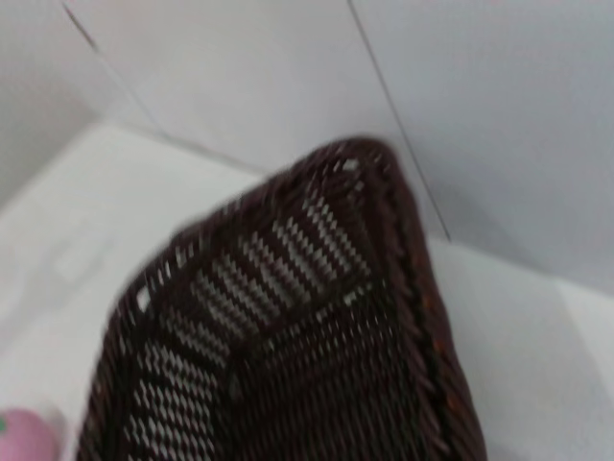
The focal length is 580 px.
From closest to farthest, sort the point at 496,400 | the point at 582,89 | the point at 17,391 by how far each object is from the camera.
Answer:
1. the point at 582,89
2. the point at 496,400
3. the point at 17,391

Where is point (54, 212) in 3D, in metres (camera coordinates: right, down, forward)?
(-0.333, -0.025, 0.753)

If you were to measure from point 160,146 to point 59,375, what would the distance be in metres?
0.31

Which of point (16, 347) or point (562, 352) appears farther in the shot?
point (16, 347)

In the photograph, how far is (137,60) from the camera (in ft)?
1.86

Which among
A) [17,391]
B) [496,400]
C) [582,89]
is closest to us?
[582,89]

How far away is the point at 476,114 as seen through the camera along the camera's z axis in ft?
1.04

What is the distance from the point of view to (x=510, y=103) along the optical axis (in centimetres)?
29.5

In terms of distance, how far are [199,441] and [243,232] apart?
0.485ft

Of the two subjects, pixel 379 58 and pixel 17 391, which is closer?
pixel 379 58

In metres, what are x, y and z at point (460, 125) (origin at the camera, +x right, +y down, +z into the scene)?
(0.084, -0.061, 0.333)

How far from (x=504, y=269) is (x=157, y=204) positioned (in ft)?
1.31

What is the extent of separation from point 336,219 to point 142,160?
409mm

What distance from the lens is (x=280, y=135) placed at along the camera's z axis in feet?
1.63

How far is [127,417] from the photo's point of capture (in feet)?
1.24

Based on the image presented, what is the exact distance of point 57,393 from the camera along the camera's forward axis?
0.53 meters

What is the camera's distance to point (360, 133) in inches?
16.13

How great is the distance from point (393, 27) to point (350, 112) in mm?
96

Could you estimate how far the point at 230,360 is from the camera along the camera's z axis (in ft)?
1.51

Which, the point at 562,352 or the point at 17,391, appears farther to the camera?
the point at 17,391

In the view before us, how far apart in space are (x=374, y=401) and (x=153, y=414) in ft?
0.49

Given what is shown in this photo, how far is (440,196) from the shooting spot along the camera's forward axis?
405 millimetres

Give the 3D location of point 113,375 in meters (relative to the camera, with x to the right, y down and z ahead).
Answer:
(-0.130, 0.093, 0.380)
